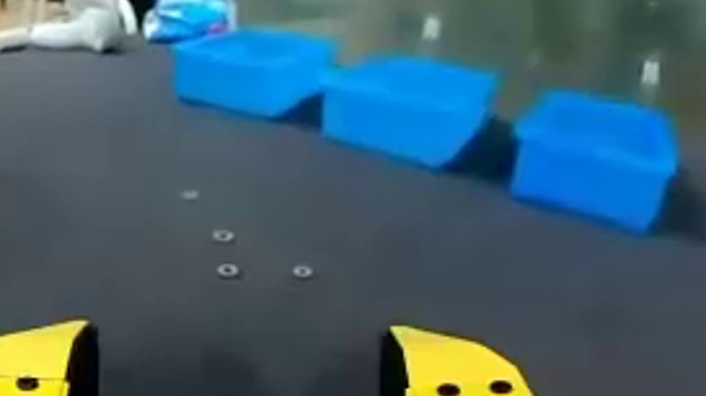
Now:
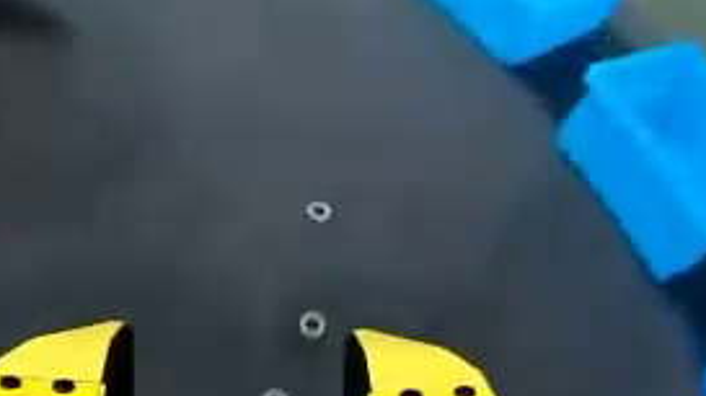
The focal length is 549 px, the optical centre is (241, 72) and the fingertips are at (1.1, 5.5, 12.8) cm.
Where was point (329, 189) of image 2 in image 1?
[214, 221]
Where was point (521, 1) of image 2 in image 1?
[262, 67]
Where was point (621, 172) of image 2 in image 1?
[375, 123]
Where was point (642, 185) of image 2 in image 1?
[392, 120]
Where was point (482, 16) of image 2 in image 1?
[240, 94]
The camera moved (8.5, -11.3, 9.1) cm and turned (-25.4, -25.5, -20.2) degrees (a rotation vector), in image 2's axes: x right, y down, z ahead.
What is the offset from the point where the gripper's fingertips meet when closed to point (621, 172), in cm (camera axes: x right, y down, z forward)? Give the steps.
In image 1: (375, 123)
Lens distortion: too large to triangulate
Depth by eye ≈ 23.3 cm
Right of the camera ≈ 19.9 cm
Down from the camera ≈ 5.2 cm
Offset = (right, down, depth) - fingertips = (19.9, 5.2, 23.3) - (1.1, 5.5, 12.8) = (18.8, -0.3, 10.5) cm
Would closing now pinch that exact spot? no
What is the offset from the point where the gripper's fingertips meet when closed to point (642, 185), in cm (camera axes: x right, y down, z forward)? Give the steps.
In image 1: (392, 120)
Lens distortion: too large to triangulate
Depth by eye ≈ 22.1 cm
Right of the camera ≈ 20.5 cm
Down from the camera ≈ 5.7 cm
Offset = (right, down, depth) - fingertips = (20.5, 5.7, 22.1) - (1.1, 5.5, 12.8) = (19.4, 0.2, 9.3) cm
Would closing now pinch that exact spot? no
